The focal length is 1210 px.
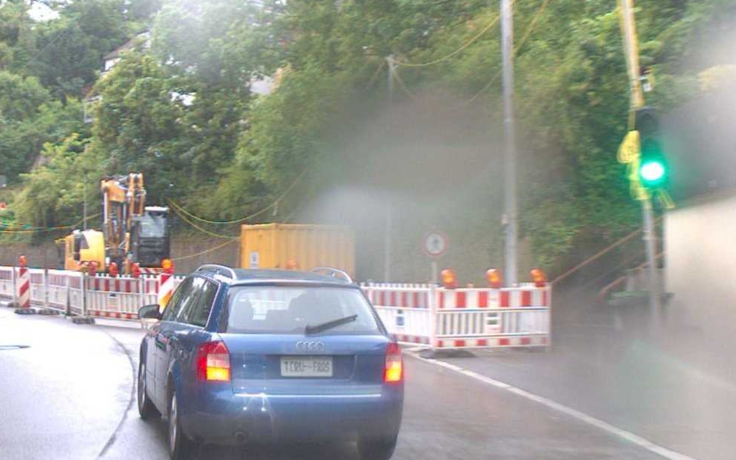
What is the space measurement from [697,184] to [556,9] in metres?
12.0

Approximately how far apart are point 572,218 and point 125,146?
28512 millimetres

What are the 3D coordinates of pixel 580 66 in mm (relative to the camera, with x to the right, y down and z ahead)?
(3772, -2786, 21970)

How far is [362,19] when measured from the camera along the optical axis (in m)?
35.6

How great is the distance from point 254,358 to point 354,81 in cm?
2677

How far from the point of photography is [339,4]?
40.4 m

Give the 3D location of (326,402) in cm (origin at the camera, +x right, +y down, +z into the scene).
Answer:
(-28, 109, 799)

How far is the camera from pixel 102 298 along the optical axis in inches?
1062

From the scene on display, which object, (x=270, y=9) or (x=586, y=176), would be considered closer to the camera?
(x=586, y=176)

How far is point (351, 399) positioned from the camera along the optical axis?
8.04m

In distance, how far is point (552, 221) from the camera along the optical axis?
71.5 ft

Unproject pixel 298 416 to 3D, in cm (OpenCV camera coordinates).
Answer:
(-45, 116, 790)

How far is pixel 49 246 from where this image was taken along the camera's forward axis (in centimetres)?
5481

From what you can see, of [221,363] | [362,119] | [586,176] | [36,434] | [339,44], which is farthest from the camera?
[339,44]

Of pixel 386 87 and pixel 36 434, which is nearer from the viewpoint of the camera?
pixel 36 434

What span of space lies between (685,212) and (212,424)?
958 cm

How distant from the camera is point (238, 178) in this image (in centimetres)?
3955

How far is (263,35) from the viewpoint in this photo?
4001 centimetres

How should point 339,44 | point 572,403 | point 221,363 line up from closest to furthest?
point 221,363, point 572,403, point 339,44

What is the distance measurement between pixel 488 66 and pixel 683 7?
4.12m

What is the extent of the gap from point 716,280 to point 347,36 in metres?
26.0

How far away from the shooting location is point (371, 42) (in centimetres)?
3612
